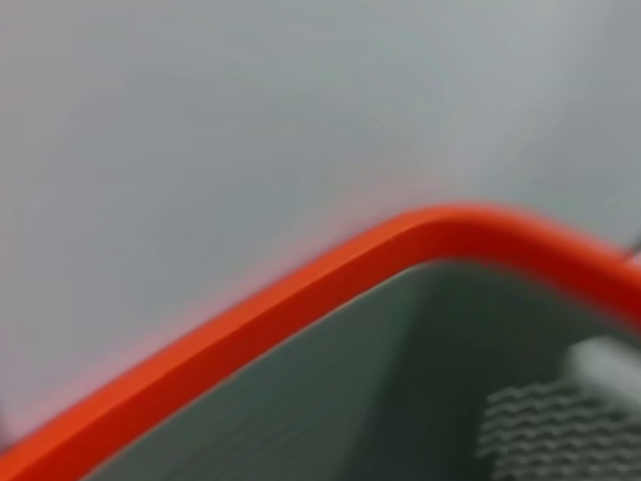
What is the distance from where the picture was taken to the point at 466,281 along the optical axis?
0.380m

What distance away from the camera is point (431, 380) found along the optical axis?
41.3cm

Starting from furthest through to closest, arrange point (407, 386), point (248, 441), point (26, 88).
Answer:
point (407, 386)
point (248, 441)
point (26, 88)

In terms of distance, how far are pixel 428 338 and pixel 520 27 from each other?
5.28 inches

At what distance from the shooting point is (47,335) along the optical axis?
259 mm

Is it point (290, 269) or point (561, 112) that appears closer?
point (290, 269)

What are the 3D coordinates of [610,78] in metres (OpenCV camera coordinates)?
(0.139, -0.078, 0.443)

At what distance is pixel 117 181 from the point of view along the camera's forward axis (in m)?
0.250

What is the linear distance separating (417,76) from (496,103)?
63 millimetres

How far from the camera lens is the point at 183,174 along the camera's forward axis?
0.266 m

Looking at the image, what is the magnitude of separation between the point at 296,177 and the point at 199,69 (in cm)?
6.3

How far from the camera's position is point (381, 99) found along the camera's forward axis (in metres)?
0.315

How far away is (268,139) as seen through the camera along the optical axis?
28.4 centimetres

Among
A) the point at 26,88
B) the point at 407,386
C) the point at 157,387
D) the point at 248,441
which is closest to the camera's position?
the point at 26,88

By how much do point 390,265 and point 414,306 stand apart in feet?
0.113

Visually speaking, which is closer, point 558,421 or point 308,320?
point 308,320

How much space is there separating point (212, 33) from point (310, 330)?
4.99 inches

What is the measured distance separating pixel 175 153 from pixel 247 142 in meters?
0.027

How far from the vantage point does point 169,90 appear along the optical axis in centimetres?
24.8

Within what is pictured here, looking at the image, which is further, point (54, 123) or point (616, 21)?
point (616, 21)

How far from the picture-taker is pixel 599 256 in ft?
1.169

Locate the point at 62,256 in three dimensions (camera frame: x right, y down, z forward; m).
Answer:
(-0.071, 0.004, 0.249)

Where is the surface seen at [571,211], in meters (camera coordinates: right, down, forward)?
(0.135, -0.016, 0.494)
